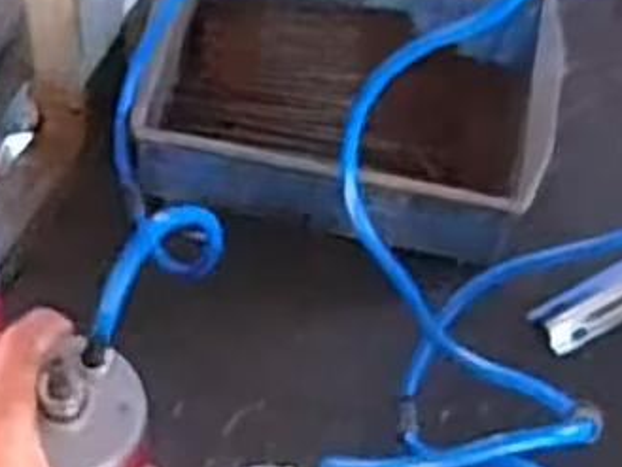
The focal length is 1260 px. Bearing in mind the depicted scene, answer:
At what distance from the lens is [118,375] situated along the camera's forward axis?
0.57 meters

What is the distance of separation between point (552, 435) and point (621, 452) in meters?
0.25

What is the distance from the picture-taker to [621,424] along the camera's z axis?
2.458ft

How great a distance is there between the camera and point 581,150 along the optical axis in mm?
854

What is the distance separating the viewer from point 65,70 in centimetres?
74.4

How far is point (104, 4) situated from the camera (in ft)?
2.38

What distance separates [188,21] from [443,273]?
23.4cm

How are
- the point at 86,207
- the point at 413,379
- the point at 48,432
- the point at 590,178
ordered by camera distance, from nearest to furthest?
the point at 48,432
the point at 413,379
the point at 86,207
the point at 590,178

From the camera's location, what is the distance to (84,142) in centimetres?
77.4

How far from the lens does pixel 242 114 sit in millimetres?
835

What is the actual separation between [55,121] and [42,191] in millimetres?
45

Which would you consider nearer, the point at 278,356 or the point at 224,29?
the point at 278,356

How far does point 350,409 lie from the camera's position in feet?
2.33

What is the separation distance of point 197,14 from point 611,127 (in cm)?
28.2

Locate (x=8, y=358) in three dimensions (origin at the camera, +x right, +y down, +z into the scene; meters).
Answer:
(-0.132, 0.054, 0.538)

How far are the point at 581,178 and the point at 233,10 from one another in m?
0.25

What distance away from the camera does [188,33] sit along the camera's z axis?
826mm

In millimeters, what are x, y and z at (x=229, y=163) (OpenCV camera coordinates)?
(-48, -42, 751)

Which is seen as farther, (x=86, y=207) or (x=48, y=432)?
(x=86, y=207)

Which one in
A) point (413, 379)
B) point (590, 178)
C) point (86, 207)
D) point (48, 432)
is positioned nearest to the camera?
point (48, 432)

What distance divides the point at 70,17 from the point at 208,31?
0.449 feet

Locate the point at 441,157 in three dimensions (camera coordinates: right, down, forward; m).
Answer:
(0.081, -0.047, 0.805)

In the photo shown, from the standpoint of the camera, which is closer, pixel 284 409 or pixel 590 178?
pixel 284 409
